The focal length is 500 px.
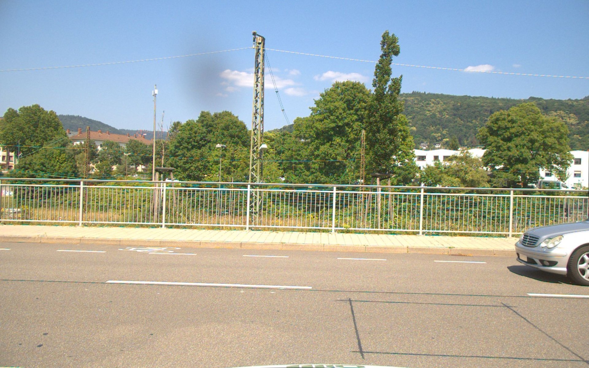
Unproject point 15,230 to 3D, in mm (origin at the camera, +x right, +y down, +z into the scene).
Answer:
(-7645, 1277, 13336)

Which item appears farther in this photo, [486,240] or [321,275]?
[486,240]

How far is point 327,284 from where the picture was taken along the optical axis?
7.36 m

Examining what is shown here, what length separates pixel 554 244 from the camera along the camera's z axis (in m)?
8.59

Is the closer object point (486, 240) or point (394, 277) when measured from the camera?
point (394, 277)

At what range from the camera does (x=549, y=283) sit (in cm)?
771

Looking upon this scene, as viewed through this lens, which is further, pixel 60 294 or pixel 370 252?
pixel 370 252

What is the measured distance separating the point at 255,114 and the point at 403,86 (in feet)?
47.7

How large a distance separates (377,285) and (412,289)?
1.67ft

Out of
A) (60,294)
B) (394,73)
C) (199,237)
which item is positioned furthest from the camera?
(394,73)

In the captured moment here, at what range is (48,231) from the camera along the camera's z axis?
1321 centimetres

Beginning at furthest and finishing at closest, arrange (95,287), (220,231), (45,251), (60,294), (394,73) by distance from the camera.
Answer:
(394,73)
(220,231)
(45,251)
(95,287)
(60,294)

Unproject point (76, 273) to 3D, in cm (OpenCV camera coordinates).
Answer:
(-355, 141, 791)

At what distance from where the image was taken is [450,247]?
38.5 feet

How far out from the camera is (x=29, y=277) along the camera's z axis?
300 inches

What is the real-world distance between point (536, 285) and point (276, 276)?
399 centimetres

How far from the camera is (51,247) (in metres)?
11.2

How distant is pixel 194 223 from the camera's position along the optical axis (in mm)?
14302

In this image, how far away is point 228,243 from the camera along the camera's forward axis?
12.1 metres

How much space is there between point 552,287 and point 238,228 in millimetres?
9625

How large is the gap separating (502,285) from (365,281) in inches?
80.6

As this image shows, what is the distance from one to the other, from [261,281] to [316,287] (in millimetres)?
976

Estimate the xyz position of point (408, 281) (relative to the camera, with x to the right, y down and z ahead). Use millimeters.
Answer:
(1676, 1476, 7602)
